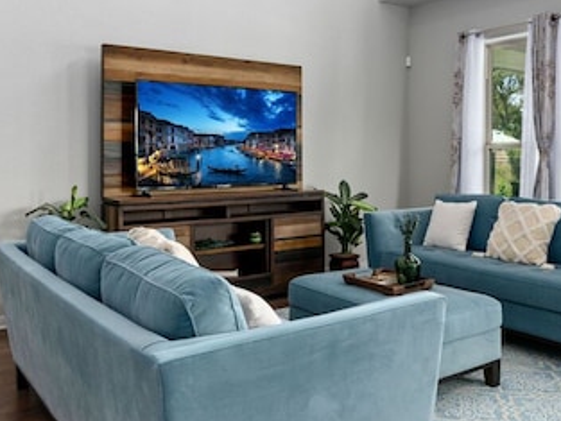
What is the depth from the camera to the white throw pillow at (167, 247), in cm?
284.4
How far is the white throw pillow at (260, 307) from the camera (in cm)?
196.5
